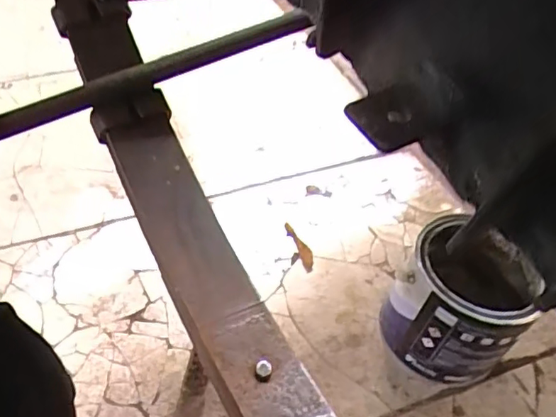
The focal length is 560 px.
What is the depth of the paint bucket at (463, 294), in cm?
68.6
